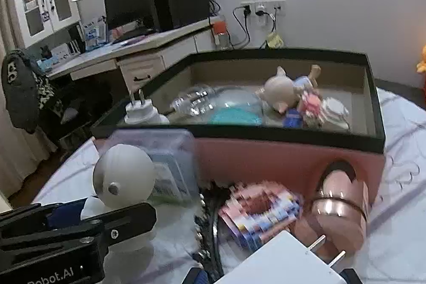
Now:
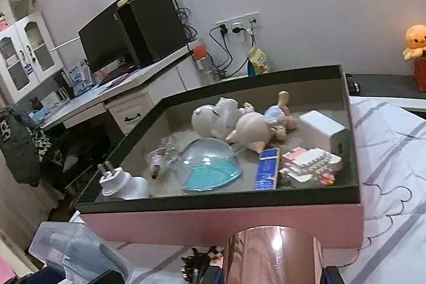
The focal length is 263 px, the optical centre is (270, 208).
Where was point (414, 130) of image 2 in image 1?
[425, 122]
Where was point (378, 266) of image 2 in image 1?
[389, 219]
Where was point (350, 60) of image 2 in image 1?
hidden
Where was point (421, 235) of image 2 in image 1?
out of view
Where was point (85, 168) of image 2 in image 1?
[82, 124]
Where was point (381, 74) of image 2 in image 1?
[391, 82]
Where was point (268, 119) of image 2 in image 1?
[297, 85]
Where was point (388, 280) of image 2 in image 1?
[397, 232]
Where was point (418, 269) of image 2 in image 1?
[424, 228]
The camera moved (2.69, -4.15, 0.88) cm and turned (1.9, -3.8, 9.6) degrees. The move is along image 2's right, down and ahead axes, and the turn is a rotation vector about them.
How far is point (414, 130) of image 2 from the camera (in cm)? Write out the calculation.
Match in image 1: (425, 122)
Lens distortion: too large to triangulate
Estimated depth ≈ 25.3 cm
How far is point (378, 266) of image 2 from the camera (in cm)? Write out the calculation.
Match in image 1: (389, 219)
Lens distortion: too large to triangulate
Estimated depth ≈ 16.7 cm
